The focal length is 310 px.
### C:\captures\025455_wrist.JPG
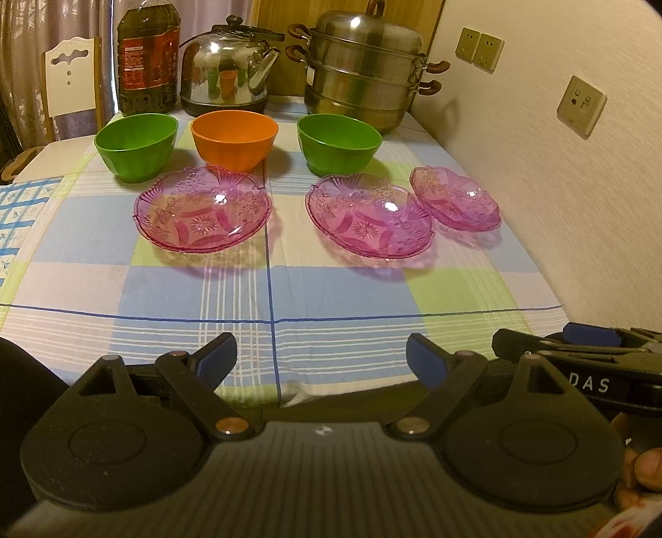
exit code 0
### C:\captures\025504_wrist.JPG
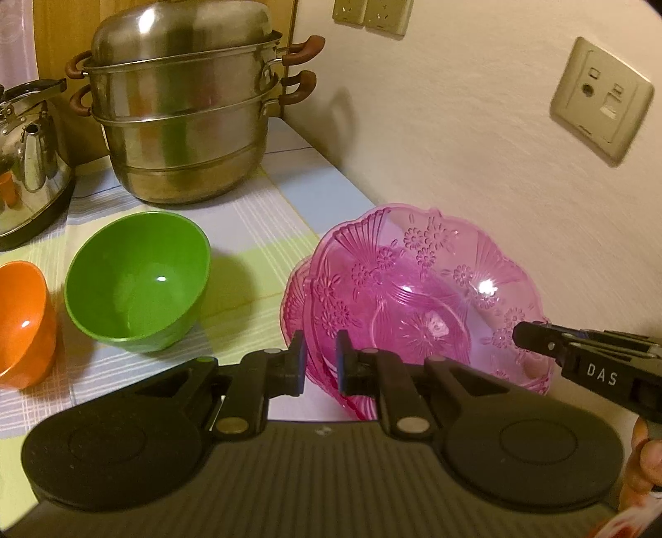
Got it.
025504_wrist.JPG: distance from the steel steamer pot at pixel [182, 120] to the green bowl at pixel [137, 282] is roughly 193 millimetres
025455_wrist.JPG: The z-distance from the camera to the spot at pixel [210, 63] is 555 millimetres.
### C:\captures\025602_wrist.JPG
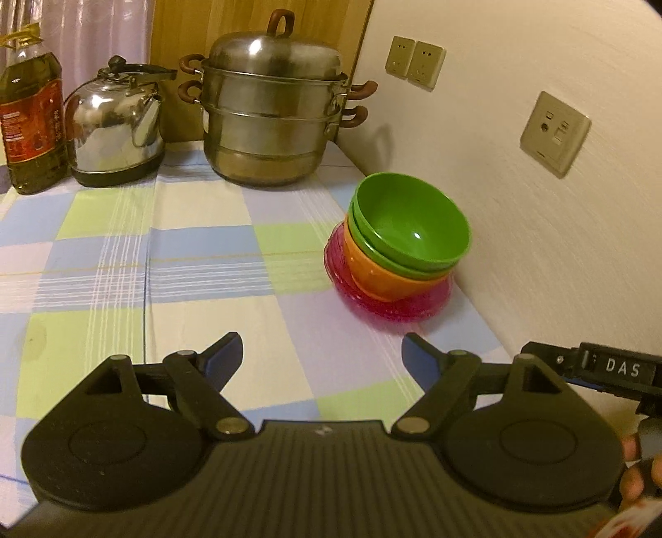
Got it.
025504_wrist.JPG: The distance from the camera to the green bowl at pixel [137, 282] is 295 millimetres.
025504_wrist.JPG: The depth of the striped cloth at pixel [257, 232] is 401 millimetres.
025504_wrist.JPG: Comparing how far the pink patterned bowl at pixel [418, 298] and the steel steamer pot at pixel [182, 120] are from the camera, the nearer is the pink patterned bowl.
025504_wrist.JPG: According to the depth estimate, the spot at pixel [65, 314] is 268 millimetres from the camera.
